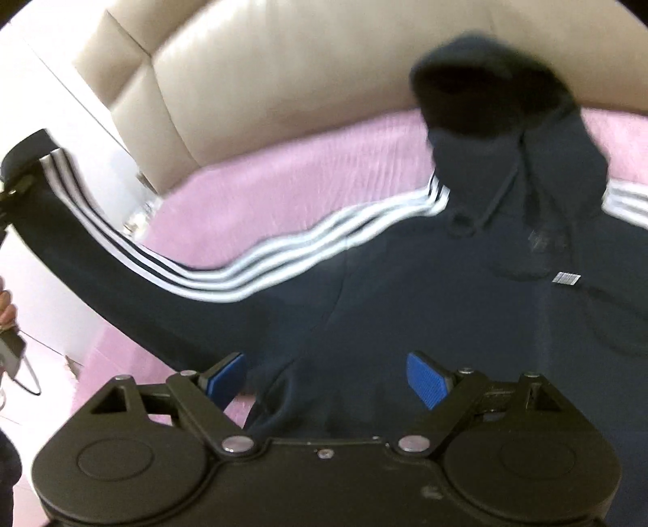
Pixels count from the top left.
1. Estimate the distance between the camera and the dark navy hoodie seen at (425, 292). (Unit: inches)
approximately 10.0 inches
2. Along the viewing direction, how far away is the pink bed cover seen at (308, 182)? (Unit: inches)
approximately 17.5 inches
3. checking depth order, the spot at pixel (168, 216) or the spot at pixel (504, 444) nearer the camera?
the spot at pixel (504, 444)
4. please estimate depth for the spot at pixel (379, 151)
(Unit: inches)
approximately 15.9 inches
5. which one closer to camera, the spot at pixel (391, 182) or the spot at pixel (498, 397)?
the spot at pixel (498, 397)
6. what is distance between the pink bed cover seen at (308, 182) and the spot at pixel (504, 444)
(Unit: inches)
approximately 17.5 inches
